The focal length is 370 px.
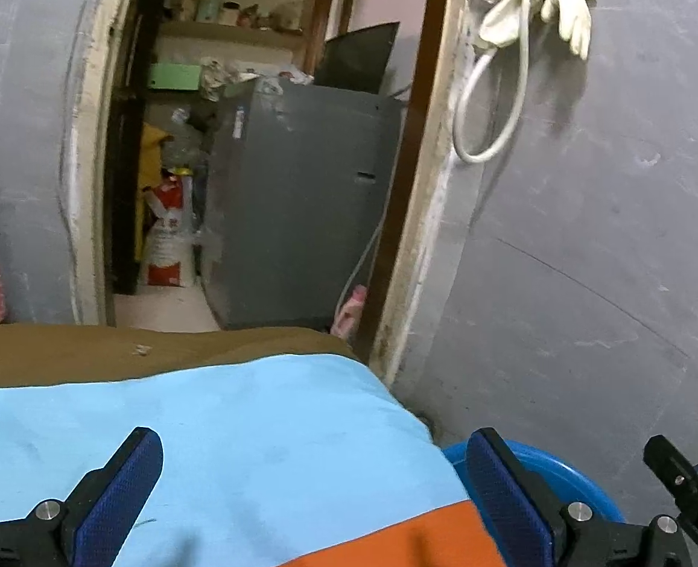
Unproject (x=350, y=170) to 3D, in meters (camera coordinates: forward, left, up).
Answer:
(1.118, -0.009, 0.353)

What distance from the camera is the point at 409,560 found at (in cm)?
13.2

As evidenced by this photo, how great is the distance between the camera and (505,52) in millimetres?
679

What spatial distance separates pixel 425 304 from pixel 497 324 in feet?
0.67

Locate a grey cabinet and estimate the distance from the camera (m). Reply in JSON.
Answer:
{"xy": [303, 209], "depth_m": 1.100}

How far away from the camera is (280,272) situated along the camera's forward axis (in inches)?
45.56

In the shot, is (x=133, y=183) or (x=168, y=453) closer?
(x=168, y=453)

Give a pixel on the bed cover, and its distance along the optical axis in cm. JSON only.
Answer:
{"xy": [248, 444], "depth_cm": 19.0}

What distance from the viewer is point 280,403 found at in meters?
0.22

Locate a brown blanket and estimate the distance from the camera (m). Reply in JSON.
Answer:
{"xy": [67, 351], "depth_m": 0.219}

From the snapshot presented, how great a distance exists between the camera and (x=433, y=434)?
94.7 cm

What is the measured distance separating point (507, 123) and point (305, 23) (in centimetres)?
152.5

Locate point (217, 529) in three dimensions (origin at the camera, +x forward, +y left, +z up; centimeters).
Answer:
(14.0, 6.1, -11.7)

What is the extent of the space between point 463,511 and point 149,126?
1582 millimetres

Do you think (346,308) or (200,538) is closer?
(200,538)

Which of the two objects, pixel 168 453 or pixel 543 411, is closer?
pixel 168 453

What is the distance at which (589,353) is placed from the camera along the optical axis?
57.4cm

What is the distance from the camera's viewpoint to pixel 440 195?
0.82 metres

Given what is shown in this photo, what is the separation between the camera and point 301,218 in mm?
1112

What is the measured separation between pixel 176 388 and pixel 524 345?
70.2 cm
